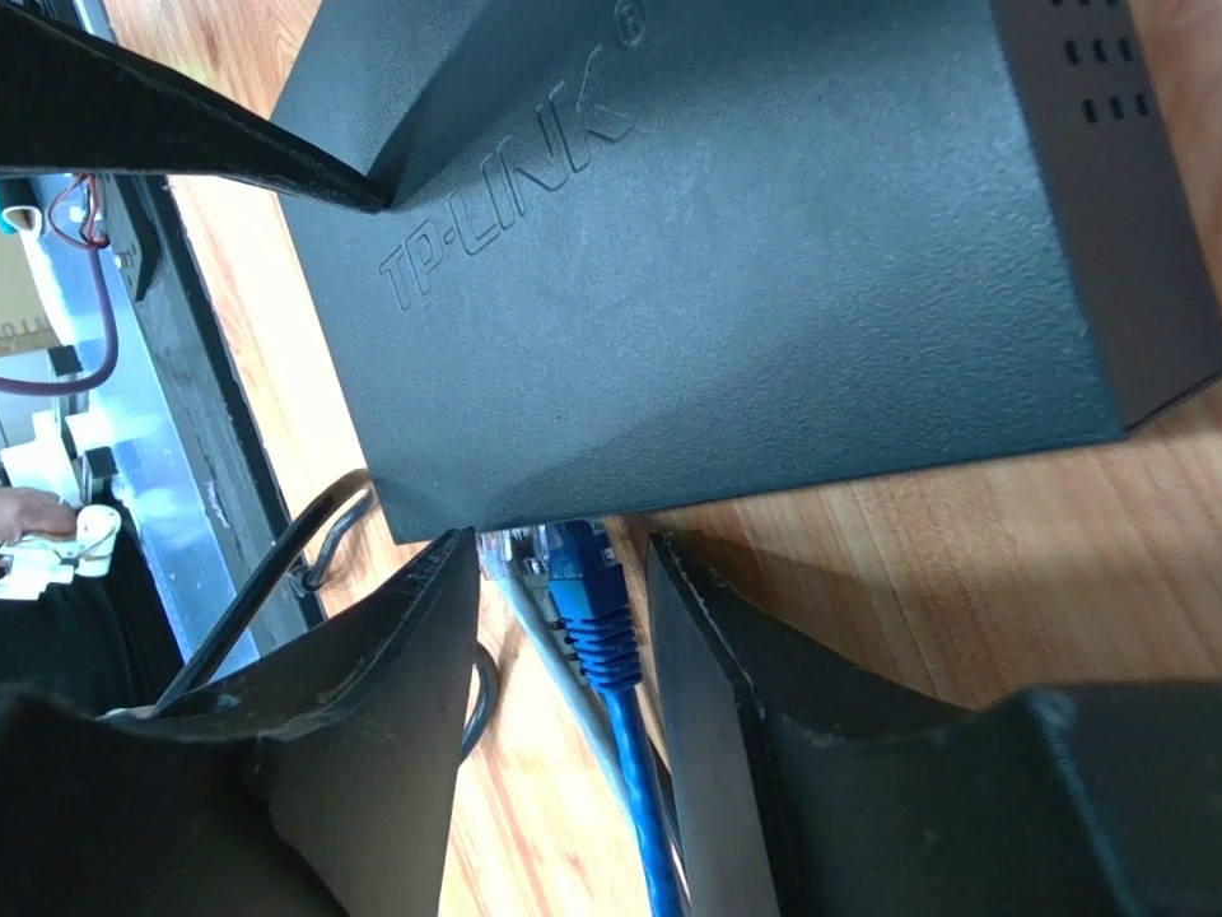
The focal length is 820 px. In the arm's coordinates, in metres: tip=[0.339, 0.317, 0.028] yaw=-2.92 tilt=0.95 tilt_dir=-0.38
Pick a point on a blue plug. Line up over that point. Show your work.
Blue plug: pixel (588, 583)
Spot straight below the gripper: (569, 550)
Error right in the picture ≈ 0.008 m
Error up in the picture ≈ -0.003 m
Picture right, in the arm's axes = (cos(yaw), sin(yaw)) = (cos(-2.92), sin(-2.92)) = (-0.976, -0.220)
Picture up, in the arm's axes = (-sin(yaw), cos(yaw)) = (0.220, -0.976)
Move = error right × picture right + error up × picture up = 0.008 × (-0.976, -0.220) + (-0.003) × (0.220, -0.976) = (-0.008, 0.001) m
New position = tip + move = (0.339, 0.317) + (-0.008, 0.001) = (0.331, 0.318) m
Length of the move = √((-0.008)² + 0.001²) = 0.008 m
Already lined up (within 0.02 m)? 0.008 < 0.02, so yes
